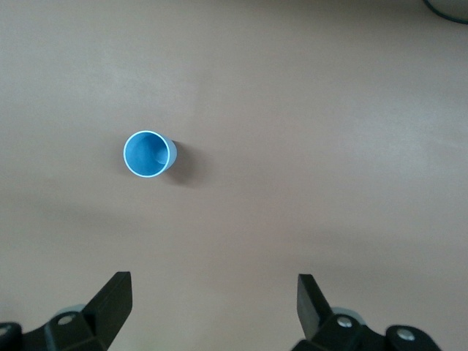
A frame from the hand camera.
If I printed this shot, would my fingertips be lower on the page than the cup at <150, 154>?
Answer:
Yes.
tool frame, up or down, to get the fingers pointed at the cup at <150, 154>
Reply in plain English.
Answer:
In the tool frame, pointing straight at the cup at <150, 154> requires the gripper to move up.
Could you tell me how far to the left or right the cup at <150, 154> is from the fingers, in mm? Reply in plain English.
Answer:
The sideways correction needed to align the end effector with the cup at <150, 154> is 158 mm left.
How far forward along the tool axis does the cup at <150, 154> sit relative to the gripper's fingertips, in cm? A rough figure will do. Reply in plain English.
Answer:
The gripper's remaining advance to be level with the cup at <150, 154> is 42 cm.
